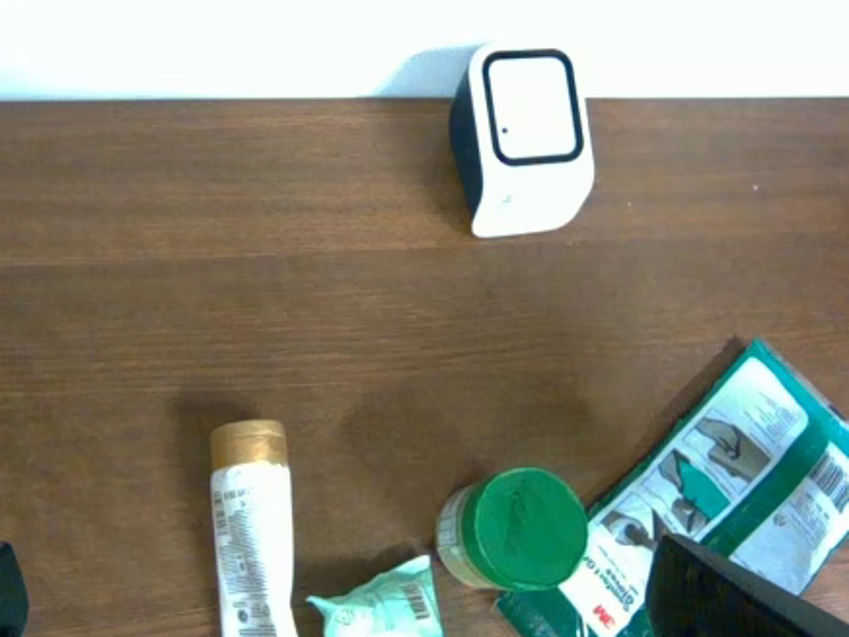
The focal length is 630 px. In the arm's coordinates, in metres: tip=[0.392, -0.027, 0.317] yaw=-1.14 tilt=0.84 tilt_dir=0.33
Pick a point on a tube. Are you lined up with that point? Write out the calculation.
Tube: pixel (250, 484)
Going straight down, the gripper lands at: (279, 597)
Error right in the image: about -0.020 m
Error up in the image: about 0.062 m
Image right, in the arm's axes = (cos(yaw), sin(yaw)) = (cos(-1.14), sin(-1.14)) = (0.418, -0.909)
Image up, in the arm's axes = (-sin(yaw), cos(yaw)) = (0.909, 0.418)
Move = error right * image right + error up * image up = -0.020 * (0.418, -0.909) + 0.062 * (0.909, 0.418) = (0.048, 0.044) m
Goal = tip + move = (0.392, -0.027) + (0.048, 0.044) = (0.440, 0.017) m
Length of the move = sqrt(0.048^2 + 0.044^2) = 0.065 m
Lined up (within 0.02 m)? 0.065 >= 0.02, so no
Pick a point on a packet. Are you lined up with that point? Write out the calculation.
Packet: pixel (384, 624)
Going straight down, the gripper lands at: (279, 597)
Error right in the image: about 0.062 m
Error up in the image: about -0.014 m
Image right, in the arm's axes = (cos(yaw), sin(yaw)) = (cos(-1.14), sin(-1.14)) = (0.418, -0.909)
Image up, in the arm's axes = (-sin(yaw), cos(yaw)) = (0.909, 0.418)
Move = error right * image right + error up * image up = 0.062 * (0.418, -0.909) + (-0.014) * (0.909, 0.418) = (0.013, -0.062) m
Goal = tip + move = (0.392, -0.027) + (0.013, -0.062) = (0.405, -0.089) m
Length of the move = sqrt(0.013^2 + (-0.062)^2) = 0.063 m
Lined up (within 0.02 m)? 0.063 >= 0.02, so no
